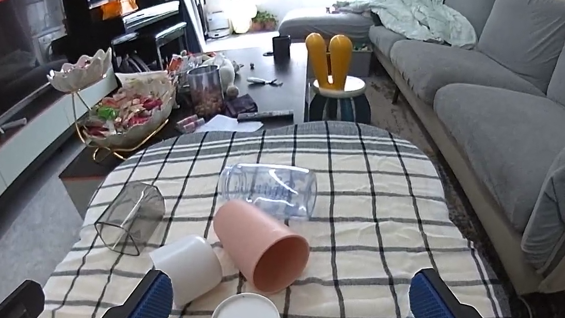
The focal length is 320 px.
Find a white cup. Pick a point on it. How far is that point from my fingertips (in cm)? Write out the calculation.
Where the fingertips would meet: at (293, 273), depth ~ 12.9 cm
White cup: at (187, 260), depth ~ 30.7 cm
Forward = object depth - fingertip depth = 30.7 - 12.9 = 17.8 cm
Right of the fingertips ~ -10.7 cm
Down from the fingertips ~ 3.9 cm
Total distance = sqrt(forward**2 + right**2 + down**2) = sqrt(17.8**2 + (-10.7)**2 + 3.9**2) = 21.1 cm
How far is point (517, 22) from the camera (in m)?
1.193
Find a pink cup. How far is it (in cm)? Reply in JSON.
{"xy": [264, 248], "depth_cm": 29.8}
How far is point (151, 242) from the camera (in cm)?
40.7
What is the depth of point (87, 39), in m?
1.951
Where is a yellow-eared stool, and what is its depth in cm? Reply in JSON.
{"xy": [333, 87], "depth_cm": 143.6}
